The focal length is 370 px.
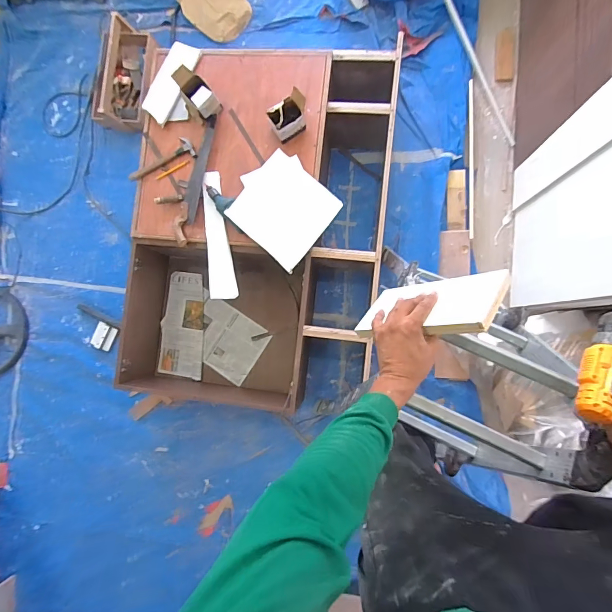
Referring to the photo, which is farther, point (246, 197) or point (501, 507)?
point (501, 507)

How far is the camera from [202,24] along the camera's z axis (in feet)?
5.98

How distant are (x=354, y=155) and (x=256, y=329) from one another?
97.1cm

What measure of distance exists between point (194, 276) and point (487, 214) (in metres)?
1.43

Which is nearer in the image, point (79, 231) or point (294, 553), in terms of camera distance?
point (294, 553)

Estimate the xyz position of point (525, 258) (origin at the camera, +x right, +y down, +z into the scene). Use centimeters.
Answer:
(99.3, -21.6, 166.9)

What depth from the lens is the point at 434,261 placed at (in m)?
1.66

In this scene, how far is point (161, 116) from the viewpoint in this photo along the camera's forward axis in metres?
1.50

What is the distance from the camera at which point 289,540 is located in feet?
1.05

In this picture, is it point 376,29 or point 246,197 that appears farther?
point 376,29

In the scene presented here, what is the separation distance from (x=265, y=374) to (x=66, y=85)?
1.82 m

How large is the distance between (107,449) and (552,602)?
2.01 m

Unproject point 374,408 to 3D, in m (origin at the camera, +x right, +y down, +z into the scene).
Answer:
(0.091, 0.136, 0.490)

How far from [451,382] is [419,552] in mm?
1249

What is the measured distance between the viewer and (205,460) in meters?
1.87

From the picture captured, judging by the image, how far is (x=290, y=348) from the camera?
1.78m

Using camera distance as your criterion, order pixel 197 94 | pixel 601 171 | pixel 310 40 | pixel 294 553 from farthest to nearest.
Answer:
pixel 310 40, pixel 197 94, pixel 601 171, pixel 294 553

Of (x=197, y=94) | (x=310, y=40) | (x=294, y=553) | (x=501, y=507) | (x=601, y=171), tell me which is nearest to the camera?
(x=294, y=553)

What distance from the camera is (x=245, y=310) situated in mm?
1837

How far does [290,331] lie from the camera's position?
5.830 ft

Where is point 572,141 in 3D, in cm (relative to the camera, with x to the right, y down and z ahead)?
(91.3, -56.4, 126.3)

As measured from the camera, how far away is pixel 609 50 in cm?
105.6

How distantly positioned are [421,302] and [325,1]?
1897mm
